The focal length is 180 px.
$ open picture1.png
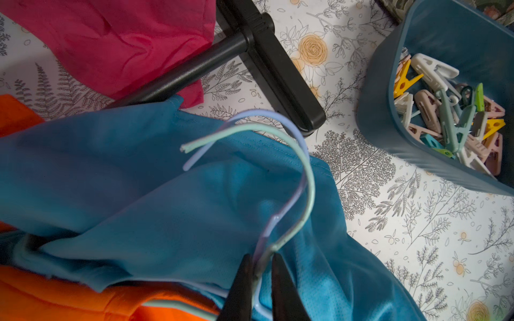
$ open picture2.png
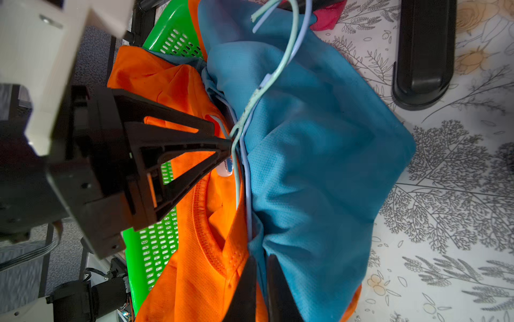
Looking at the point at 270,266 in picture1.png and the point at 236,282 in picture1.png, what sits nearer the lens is the point at 236,282 in picture1.png.
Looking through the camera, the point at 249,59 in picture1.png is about 20.4 centimetres away.
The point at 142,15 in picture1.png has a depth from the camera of 15.1 centimetres.
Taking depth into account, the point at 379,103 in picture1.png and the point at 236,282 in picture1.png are 20.1 centimetres apart.
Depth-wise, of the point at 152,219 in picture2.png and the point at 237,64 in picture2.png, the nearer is the point at 152,219 in picture2.png.
